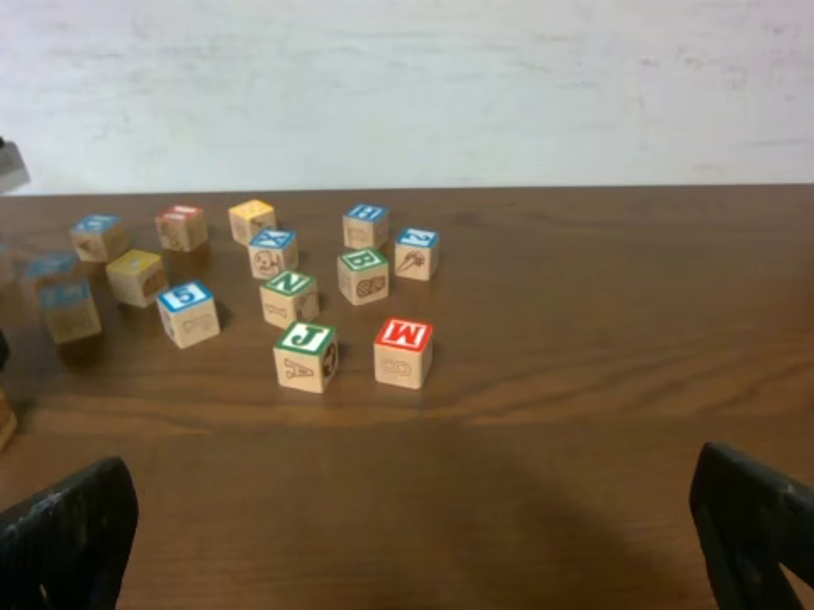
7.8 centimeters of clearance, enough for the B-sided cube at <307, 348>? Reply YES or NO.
YES
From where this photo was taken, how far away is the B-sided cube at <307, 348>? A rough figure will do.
33 centimeters
